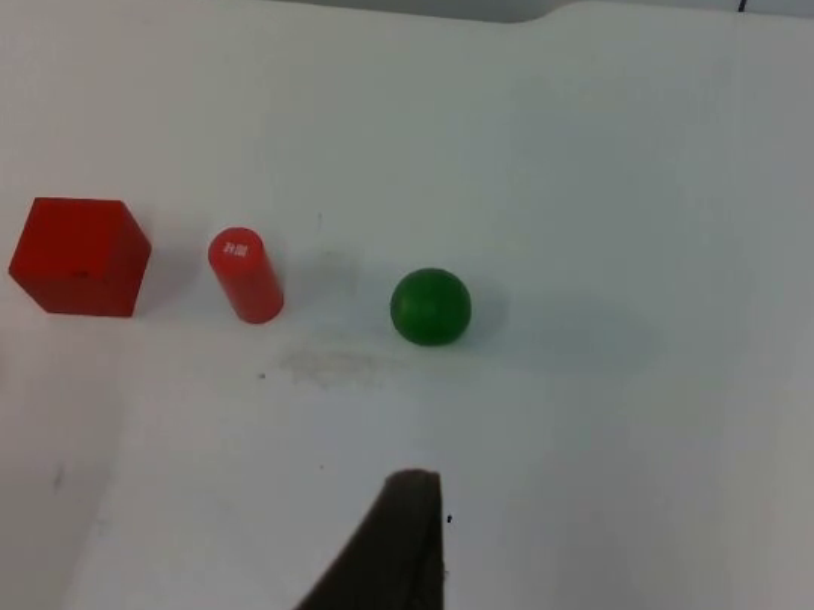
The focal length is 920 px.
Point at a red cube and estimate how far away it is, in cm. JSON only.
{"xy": [80, 256], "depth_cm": 49.1}
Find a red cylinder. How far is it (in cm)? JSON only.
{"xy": [244, 274], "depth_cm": 48.0}
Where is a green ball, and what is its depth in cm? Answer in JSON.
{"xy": [430, 308], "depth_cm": 49.2}
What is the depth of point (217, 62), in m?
0.629
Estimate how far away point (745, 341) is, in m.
0.521
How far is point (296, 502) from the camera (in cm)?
47.5
